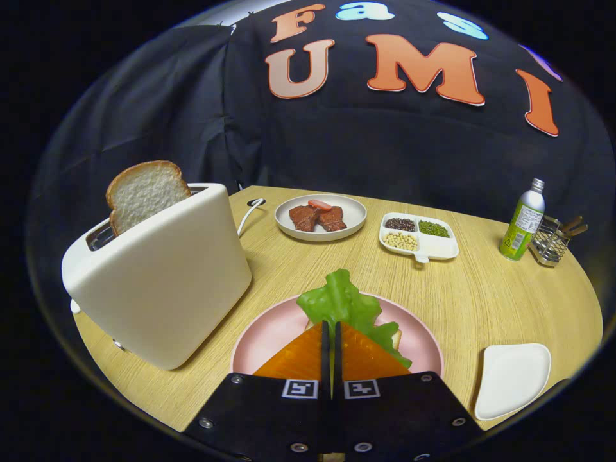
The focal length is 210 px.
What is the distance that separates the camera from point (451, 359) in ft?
0.50

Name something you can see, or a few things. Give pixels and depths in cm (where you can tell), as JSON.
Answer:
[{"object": "pink plate", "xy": [266, 333], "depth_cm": 20.8}, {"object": "wire holder", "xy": [552, 240]}, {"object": "green bottle", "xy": [523, 223]}, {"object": "white toaster", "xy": [163, 283], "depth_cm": 14.9}, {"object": "leafy greens", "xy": [341, 301]}, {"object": "wooden table", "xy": [494, 294], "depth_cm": 22.5}]

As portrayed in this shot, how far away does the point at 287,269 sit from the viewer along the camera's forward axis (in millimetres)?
346

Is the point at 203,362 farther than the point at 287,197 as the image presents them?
No

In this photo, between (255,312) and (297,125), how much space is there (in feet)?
2.55

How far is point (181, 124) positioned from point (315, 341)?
3.305 feet

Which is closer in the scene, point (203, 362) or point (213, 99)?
point (203, 362)

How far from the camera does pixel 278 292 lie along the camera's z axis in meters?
0.29

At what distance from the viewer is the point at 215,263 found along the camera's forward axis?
0.22 m

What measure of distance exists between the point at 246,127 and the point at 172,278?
0.95 meters

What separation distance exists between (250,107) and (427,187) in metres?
0.86

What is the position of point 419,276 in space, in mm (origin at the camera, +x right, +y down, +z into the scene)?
(182, 86, 302)

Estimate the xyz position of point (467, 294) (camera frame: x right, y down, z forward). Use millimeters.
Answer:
(245, 112, 244)

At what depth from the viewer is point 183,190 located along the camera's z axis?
0.20 metres

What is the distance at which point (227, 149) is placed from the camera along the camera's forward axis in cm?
89.7

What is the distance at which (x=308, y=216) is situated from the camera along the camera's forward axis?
1.483 feet

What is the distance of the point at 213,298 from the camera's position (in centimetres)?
21.8

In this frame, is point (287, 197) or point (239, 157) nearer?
point (287, 197)
